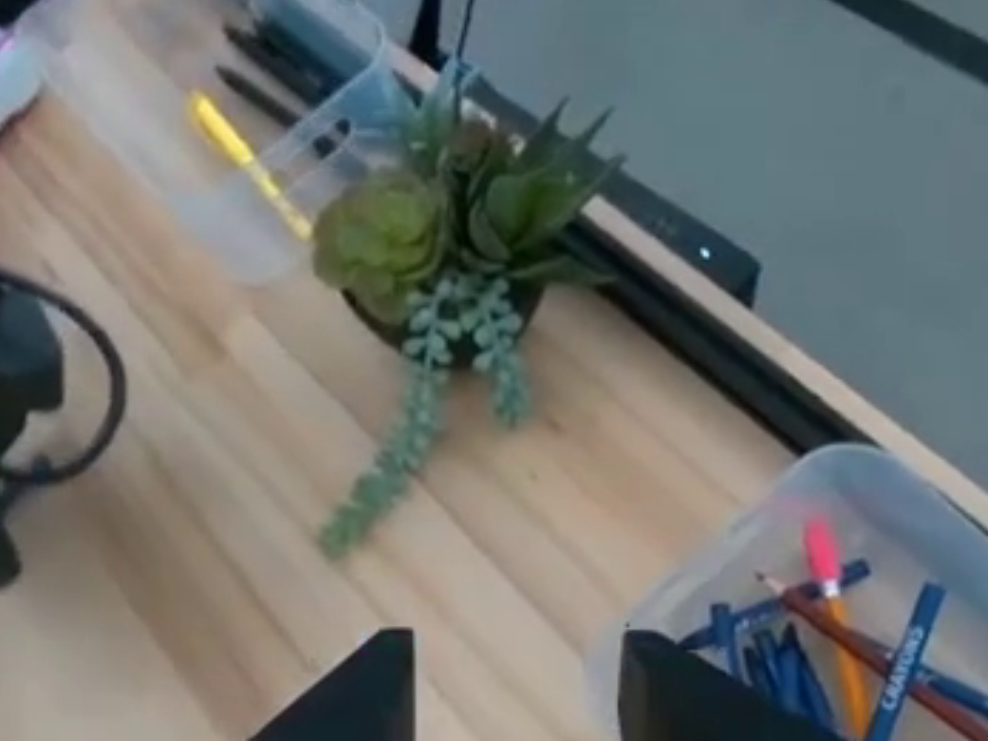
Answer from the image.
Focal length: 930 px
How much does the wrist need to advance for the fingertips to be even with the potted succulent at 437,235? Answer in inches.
Roughly 12.6 inches ahead of the tips.
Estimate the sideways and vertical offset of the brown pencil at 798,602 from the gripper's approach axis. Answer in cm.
It's 13.1 centimeters right and 10.7 centimeters down in the gripper's frame.
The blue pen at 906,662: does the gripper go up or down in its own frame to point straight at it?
In the end effector's frame, the vertical direction toward the blue pen at 906,662 is down.
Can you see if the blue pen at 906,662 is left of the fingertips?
nope
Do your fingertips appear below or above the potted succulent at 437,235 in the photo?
In the photo, the fingertips are below the potted succulent at 437,235.
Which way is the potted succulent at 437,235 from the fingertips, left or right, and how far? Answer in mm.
It comes to 12 millimeters left.
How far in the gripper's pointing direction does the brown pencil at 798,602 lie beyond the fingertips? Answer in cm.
I'd say 23.1 centimeters.
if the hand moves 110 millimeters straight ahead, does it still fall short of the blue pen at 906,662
yep
